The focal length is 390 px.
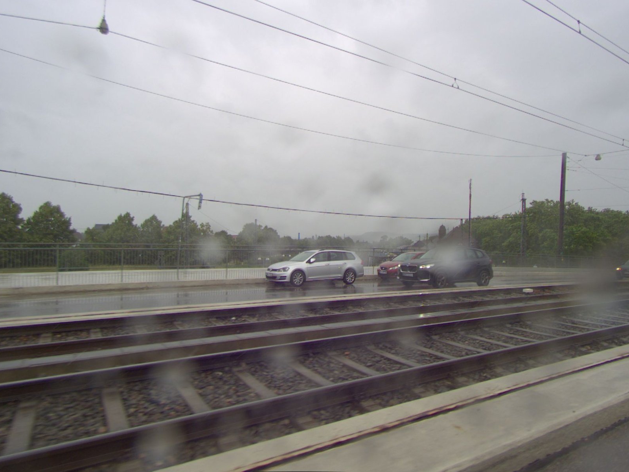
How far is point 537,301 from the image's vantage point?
9.38 meters

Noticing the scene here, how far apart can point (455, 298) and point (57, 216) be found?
76.0 meters

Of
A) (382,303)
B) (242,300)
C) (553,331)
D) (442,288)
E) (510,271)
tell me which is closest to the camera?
(553,331)

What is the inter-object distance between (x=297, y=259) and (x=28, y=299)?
30.7 feet

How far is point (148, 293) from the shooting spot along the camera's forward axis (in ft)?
46.8

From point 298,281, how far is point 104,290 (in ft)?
23.4

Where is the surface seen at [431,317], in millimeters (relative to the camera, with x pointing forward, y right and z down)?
(7379, 2212, 1476)

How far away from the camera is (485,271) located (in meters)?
16.7

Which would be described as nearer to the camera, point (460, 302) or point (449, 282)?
point (460, 302)

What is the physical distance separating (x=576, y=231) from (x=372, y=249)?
1557 inches

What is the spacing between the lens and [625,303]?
10.00 meters

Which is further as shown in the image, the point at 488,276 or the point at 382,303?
the point at 488,276

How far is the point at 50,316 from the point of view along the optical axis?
16.1 m

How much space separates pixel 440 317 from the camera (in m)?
7.51

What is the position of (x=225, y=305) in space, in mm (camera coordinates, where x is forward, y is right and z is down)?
(8134, -1896, 1426)

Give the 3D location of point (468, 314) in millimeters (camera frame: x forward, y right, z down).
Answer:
(7882, 3080, 1521)

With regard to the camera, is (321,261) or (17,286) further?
(321,261)

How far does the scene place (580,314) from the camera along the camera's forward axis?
826cm

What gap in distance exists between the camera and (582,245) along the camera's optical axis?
173 ft

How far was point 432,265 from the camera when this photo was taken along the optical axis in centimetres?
1551

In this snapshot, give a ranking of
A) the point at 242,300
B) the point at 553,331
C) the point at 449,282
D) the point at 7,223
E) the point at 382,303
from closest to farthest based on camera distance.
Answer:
the point at 553,331, the point at 242,300, the point at 382,303, the point at 449,282, the point at 7,223

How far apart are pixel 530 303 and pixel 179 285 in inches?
463

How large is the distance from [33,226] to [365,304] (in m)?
76.7
